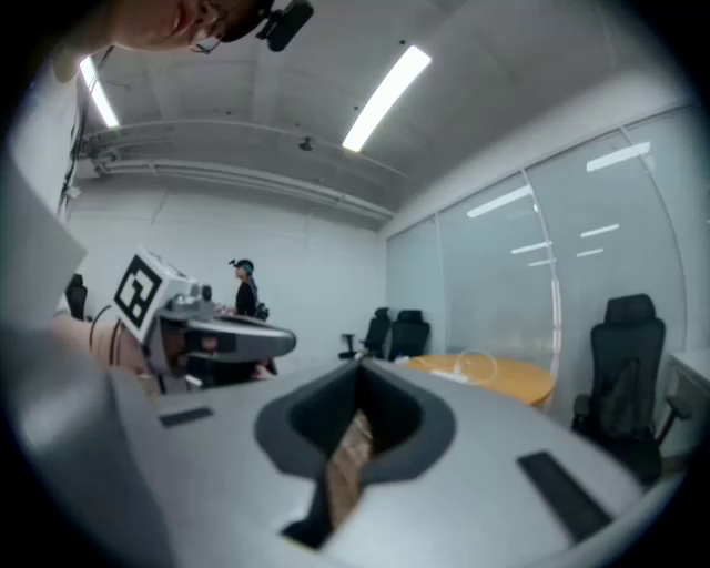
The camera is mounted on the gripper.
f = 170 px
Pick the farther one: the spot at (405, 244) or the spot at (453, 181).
The spot at (405, 244) is the farther one.
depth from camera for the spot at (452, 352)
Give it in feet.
Roughly 5.1 ft from the viewpoint.
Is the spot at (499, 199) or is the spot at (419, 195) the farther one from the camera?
The spot at (419, 195) is deeper.
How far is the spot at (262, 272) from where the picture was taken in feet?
Somewhere near 7.0 ft.
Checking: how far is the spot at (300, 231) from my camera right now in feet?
Its depth is about 8.0 ft.
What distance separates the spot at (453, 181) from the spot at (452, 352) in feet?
Approximately 6.4 ft.
